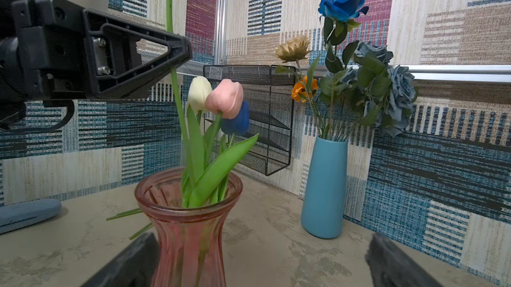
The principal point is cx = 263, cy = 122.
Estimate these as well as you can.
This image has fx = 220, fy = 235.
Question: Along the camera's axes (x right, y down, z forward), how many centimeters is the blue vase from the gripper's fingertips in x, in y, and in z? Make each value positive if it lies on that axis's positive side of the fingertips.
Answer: (14.3, 9.4, 39.9)

